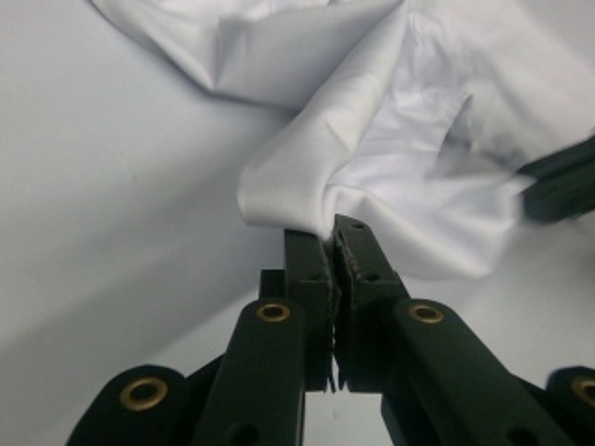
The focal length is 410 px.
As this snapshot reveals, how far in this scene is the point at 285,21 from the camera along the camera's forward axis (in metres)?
0.191

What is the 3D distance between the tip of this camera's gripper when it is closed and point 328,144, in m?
0.033

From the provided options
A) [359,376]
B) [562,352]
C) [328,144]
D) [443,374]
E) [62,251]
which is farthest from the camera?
[562,352]

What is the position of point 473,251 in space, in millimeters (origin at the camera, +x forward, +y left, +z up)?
(180, -78, -13)

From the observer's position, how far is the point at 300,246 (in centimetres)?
9.7

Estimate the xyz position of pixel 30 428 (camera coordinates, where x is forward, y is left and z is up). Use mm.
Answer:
(122, 82, -63)

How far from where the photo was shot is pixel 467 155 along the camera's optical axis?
0.848 ft

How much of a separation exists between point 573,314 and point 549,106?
7.02 inches

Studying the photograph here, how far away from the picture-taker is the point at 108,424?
0.169 feet

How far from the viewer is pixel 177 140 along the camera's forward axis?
7.35 inches

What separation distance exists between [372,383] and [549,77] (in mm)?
367

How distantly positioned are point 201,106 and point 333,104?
9.1cm

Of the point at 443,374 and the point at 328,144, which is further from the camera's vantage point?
the point at 328,144

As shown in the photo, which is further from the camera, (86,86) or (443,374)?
(86,86)

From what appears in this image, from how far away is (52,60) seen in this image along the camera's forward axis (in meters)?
0.183

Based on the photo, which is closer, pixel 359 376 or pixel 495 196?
pixel 359 376

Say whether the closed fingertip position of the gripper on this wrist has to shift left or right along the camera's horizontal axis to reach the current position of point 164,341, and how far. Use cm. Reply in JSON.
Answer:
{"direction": "left", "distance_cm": 5.6}

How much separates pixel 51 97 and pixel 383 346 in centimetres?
17.6

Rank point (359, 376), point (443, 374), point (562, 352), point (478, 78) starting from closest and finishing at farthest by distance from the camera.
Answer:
point (443, 374) → point (359, 376) → point (562, 352) → point (478, 78)

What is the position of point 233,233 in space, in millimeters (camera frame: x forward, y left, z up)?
(176, 28, -4)

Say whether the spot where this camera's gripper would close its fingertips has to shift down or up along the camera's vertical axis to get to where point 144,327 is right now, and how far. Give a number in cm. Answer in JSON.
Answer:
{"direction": "down", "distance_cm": 3.1}

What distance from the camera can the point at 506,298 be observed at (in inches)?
8.47

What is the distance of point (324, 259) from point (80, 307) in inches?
3.92

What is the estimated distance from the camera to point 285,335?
67 millimetres

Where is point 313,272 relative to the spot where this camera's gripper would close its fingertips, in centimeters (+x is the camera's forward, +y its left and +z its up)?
(-2.8, 0.4, -0.3)

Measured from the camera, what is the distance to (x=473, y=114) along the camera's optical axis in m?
0.279

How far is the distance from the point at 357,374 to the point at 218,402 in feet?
0.121
